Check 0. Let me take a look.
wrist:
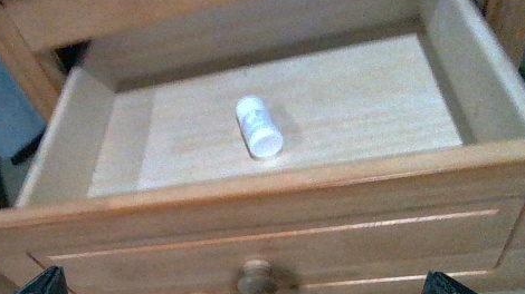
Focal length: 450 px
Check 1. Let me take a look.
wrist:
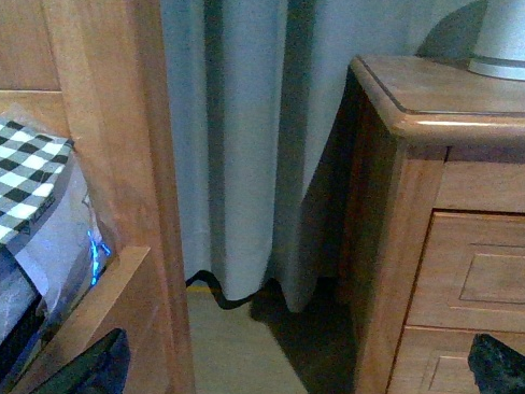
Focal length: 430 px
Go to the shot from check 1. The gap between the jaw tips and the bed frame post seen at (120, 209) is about 27.1 cm.
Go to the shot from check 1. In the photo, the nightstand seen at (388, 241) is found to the right of the gripper.
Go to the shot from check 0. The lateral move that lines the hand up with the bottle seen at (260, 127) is 4.1 cm to the right.
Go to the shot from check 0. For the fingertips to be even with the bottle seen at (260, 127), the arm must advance 28.0 cm.
